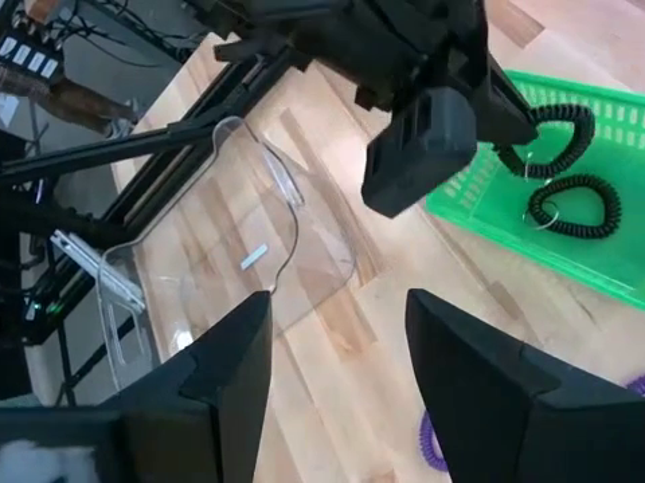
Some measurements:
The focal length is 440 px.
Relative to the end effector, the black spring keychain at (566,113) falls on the right.
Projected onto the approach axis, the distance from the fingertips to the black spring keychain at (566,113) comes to 15.7cm.
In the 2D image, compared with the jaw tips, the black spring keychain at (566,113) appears higher.
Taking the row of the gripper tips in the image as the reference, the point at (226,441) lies below it.
